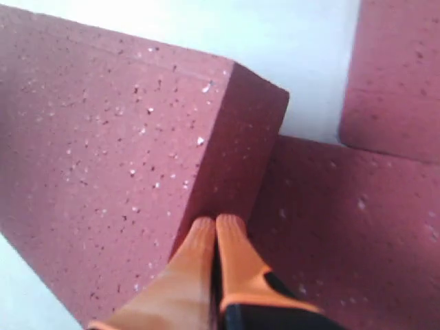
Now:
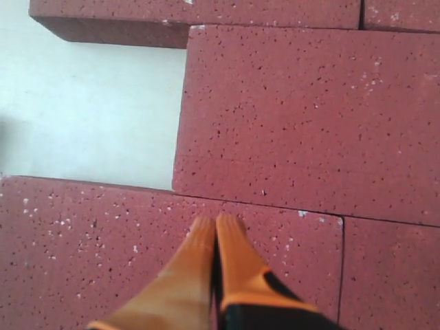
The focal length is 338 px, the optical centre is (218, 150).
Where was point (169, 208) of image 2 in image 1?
[333, 165]
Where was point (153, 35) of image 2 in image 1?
out of view
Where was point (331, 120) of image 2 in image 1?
out of view
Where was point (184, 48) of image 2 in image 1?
out of view
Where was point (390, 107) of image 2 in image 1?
out of view
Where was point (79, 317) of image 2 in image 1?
hidden
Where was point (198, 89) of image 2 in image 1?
out of view
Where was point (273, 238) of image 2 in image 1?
out of view
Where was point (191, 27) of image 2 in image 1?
out of view
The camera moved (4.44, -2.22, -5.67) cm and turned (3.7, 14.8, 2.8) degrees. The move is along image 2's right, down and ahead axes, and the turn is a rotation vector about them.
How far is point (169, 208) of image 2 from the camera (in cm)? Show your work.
Same point in image 1: (333, 165)
Lens distortion: small
Corrected for the turn = (333, 165) rotated by (-3.7, -14.8, -2.8) degrees = (243, 182)
Disparity in x = 243 - 169 = 74 px
Pixels from centre = 243 - 218 = 25 px
Depth = (focal length * move right - pixels from centre * move ahead) / disparity = (338 * 4.44 - 25 * (-5.67)) / 74 = (1500.72 - (-141.75)) / 74 = 1642.47 / 74 = 22.2 cm
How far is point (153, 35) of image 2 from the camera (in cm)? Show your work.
Same point in image 1: out of view, so can't triangulate
Depth by eye ≈ 26.0 cm
